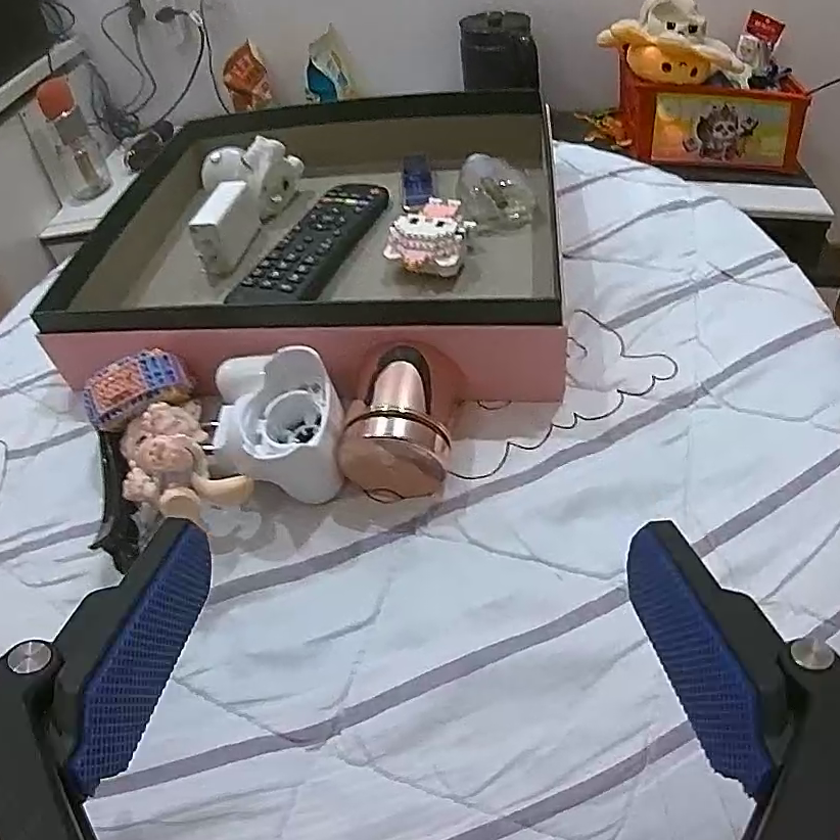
Question: Suppose someone insists the copper cup is not closer to the camera than the black remote. Are they right or wrong?
Answer: wrong

Question: If a grayscale depth render shows close things white and distant things black, which would be whiter, the black remote or the copper cup?
Answer: the copper cup

